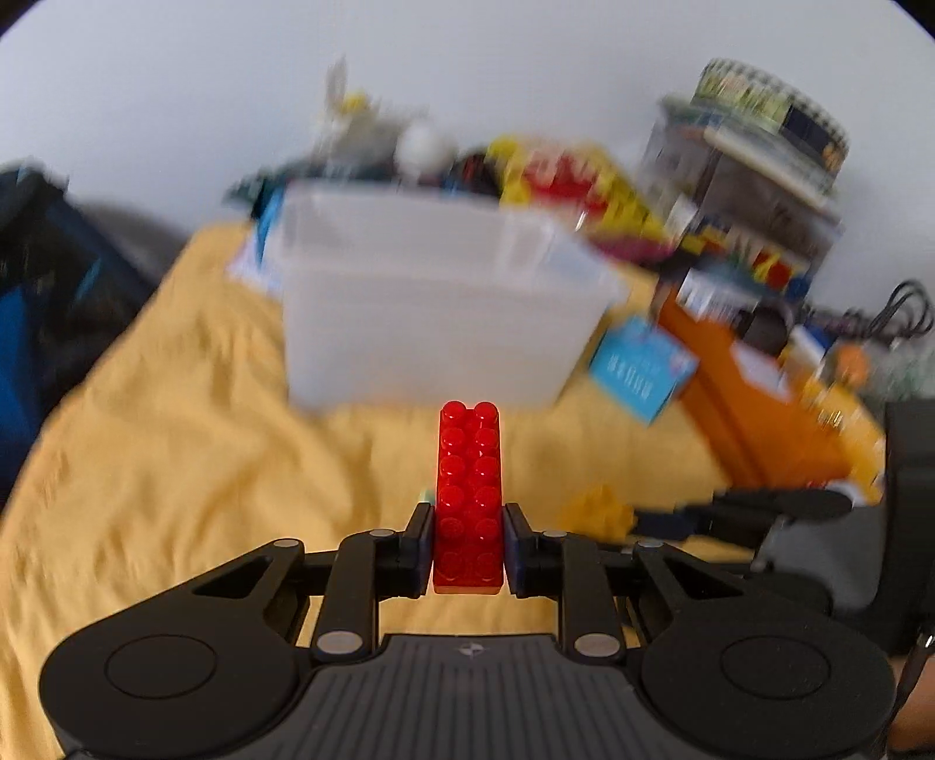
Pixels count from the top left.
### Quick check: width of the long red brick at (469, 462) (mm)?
22 mm

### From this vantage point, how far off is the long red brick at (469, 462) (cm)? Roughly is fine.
16 cm

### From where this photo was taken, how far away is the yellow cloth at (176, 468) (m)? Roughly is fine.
0.25 m

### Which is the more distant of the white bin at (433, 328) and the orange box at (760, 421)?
The orange box

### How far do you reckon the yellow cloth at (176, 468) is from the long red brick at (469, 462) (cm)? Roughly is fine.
23 cm

